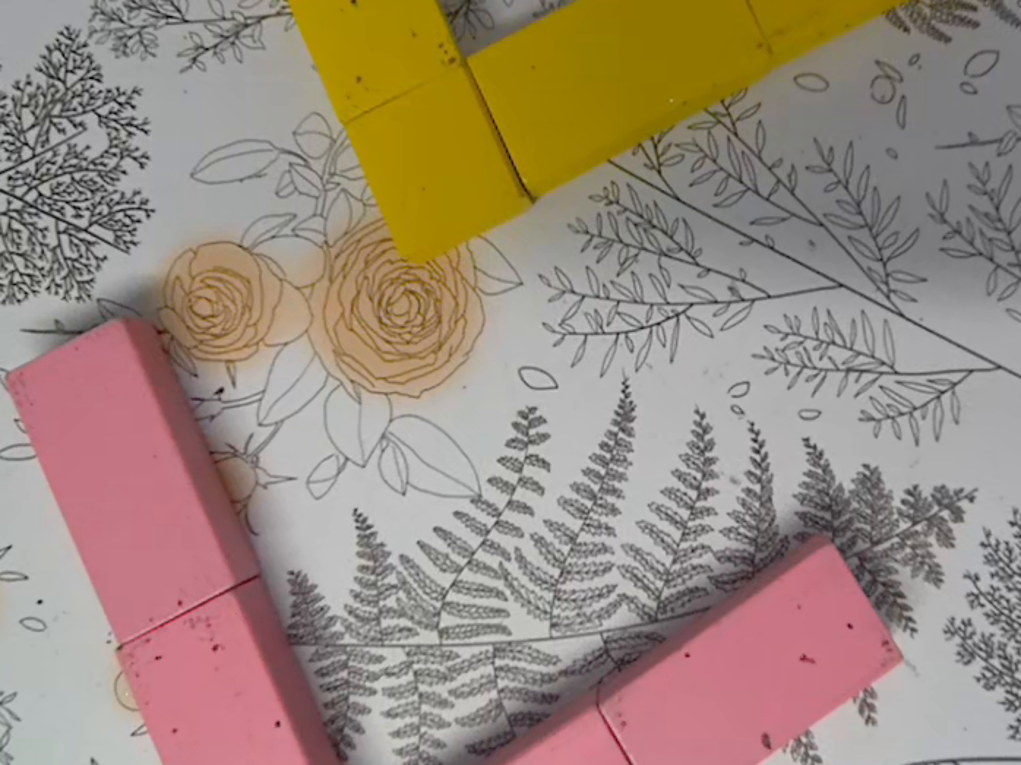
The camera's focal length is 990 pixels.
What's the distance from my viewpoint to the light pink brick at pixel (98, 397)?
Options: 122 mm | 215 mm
215 mm
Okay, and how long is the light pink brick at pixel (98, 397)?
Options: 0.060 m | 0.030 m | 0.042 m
0.060 m
